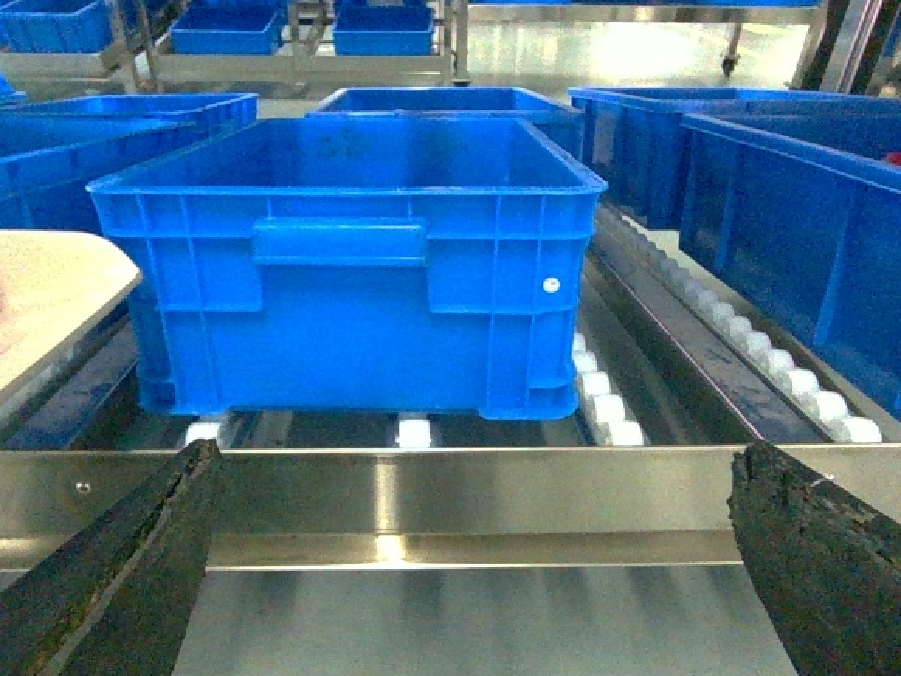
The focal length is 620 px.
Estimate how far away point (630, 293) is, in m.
0.625
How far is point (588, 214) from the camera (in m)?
0.378
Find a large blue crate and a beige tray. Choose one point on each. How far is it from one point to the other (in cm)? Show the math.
Large blue crate: at (351, 273), depth ≈ 39.1 cm
Beige tray: at (3, 320), depth ≈ 34.7 cm
Offset in the image plane ≈ 19.3 cm
Depth offset = 39.1 - 34.7 = 4.4 cm
Straight-line distance = √(offset in the image plane² + depth offset²) = √(19.3² + 4.4²) = 19.8 cm
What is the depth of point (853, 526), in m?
0.079
